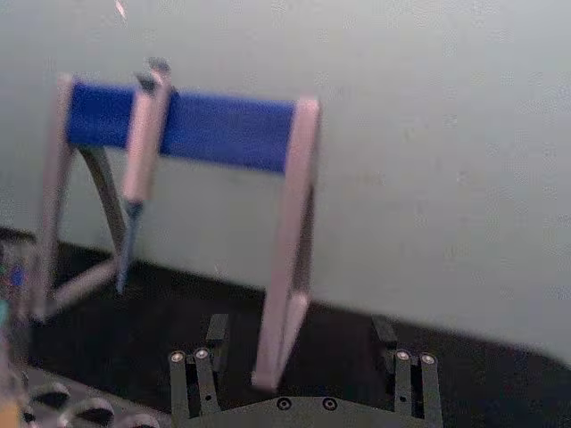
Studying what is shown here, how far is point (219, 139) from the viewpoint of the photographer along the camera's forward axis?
13.48 inches

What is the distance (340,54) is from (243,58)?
119 millimetres

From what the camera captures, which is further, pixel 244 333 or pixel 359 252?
pixel 359 252

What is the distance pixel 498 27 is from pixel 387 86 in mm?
119

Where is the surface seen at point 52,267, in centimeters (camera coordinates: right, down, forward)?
(-26.5, 6.1, 39.9)

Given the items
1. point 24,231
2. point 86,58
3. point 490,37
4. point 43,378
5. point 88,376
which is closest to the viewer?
point 43,378

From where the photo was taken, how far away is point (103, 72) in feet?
1.599

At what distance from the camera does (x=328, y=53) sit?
0.405 meters

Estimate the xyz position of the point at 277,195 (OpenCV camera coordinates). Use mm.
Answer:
(-9, -25, 474)

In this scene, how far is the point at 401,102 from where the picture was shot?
40.0 cm

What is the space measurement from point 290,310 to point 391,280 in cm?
14.0

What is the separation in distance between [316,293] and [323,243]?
0.078m

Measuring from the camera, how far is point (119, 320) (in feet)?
1.371

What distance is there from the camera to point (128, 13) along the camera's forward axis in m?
0.452

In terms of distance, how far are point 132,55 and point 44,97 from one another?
0.173 m

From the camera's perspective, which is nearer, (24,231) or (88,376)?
(88,376)

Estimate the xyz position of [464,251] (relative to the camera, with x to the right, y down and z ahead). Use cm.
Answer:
(22.3, 4.7, 43.0)

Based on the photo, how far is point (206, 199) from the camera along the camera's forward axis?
0.502 meters

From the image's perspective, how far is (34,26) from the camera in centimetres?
49.2

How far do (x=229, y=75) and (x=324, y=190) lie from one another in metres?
0.189

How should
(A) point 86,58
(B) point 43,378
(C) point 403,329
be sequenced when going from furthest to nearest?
(A) point 86,58
(C) point 403,329
(B) point 43,378

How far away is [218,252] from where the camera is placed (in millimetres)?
524

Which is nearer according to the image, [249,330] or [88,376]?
[88,376]
